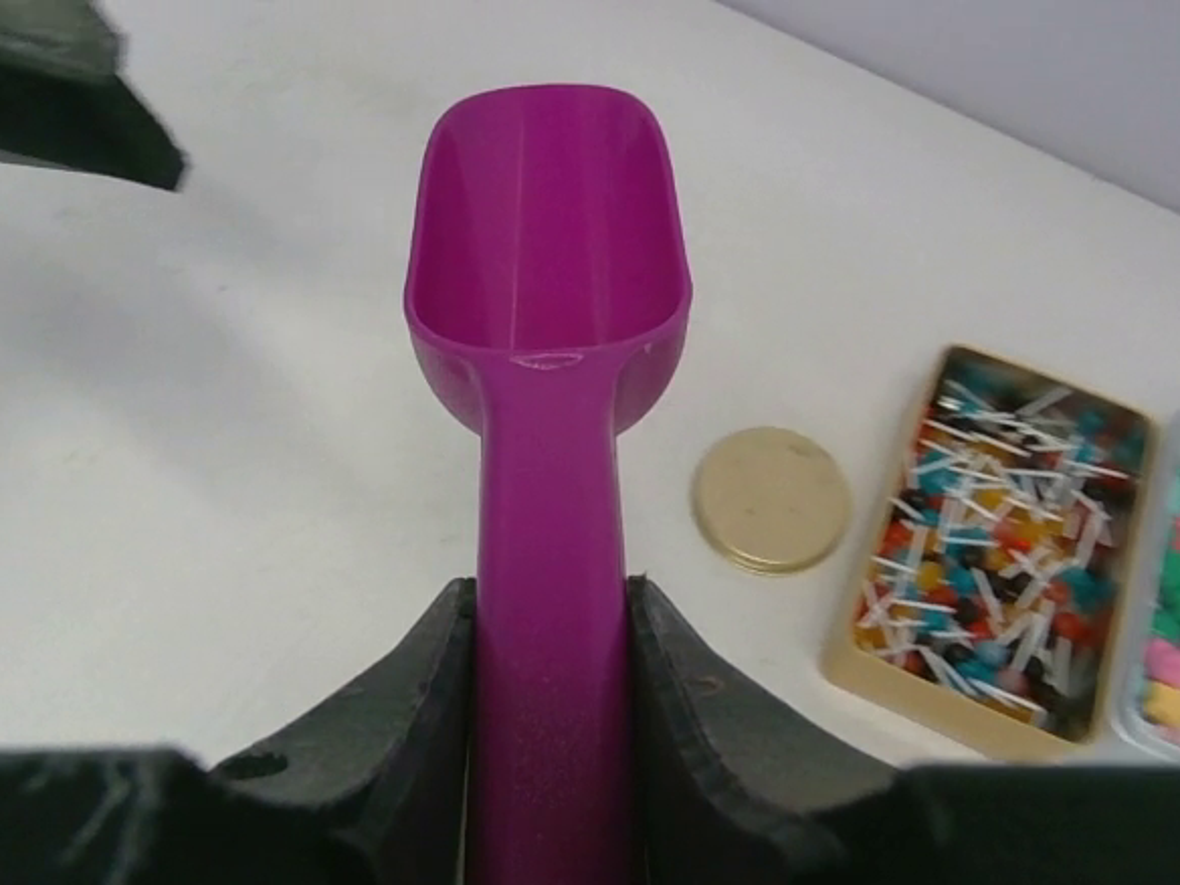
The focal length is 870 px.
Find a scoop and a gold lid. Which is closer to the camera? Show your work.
Scoop: pixel (546, 267), depth: about 18.4 cm
Gold lid: pixel (772, 504), depth: about 46.1 cm
Compare the depths: 18.4 < 46.1
Answer: scoop
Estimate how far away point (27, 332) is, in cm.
52.4
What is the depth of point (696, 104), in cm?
61.9
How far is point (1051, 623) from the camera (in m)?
0.429
